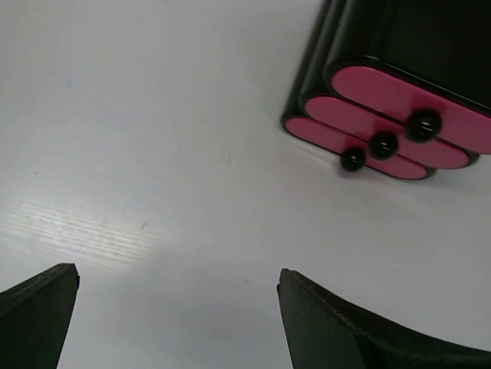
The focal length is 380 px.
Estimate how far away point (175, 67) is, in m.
0.468
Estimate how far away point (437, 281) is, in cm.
48.3
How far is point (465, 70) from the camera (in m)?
0.307
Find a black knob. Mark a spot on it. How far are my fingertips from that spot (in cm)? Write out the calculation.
Where the fingertips would meet: pixel (175, 275), depth ≈ 14.9 cm
Black knob: pixel (423, 126), depth ≈ 32.3 cm
Forward = object depth − fingertip depth = 32.3 − 14.9 = 17.4 cm
Right of the fingertips ≈ 20.8 cm
Down from the fingertips ≈ -10.9 cm
Straight-line distance = √(forward² + right² + down²) = √(17.4² + 20.8² + (-10.9)²) = 29.2 cm
